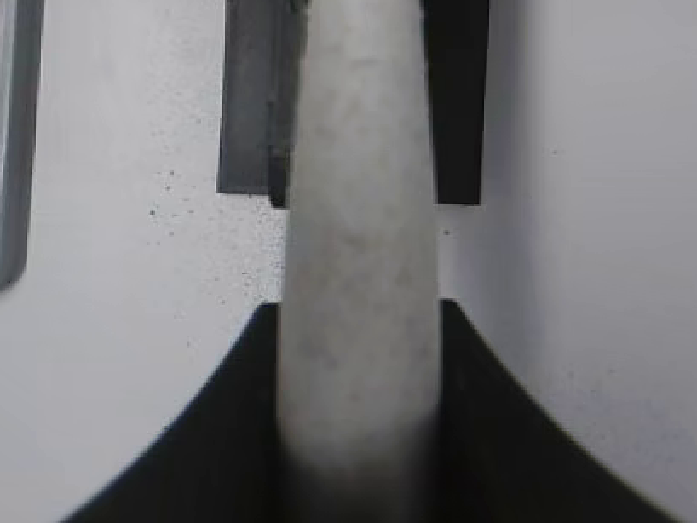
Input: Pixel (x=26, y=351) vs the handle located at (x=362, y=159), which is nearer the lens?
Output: I'd say the handle located at (x=362, y=159).
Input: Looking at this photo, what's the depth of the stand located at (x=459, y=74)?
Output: 23.9 cm from the camera.
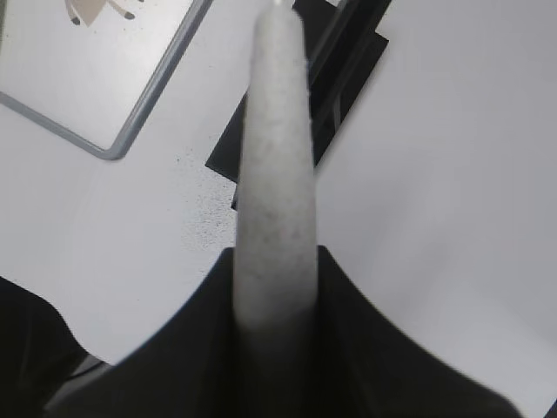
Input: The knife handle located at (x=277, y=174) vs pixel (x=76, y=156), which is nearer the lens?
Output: I'd say the knife handle located at (x=277, y=174).
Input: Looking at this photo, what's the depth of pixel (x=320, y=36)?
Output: 32.6 cm from the camera.
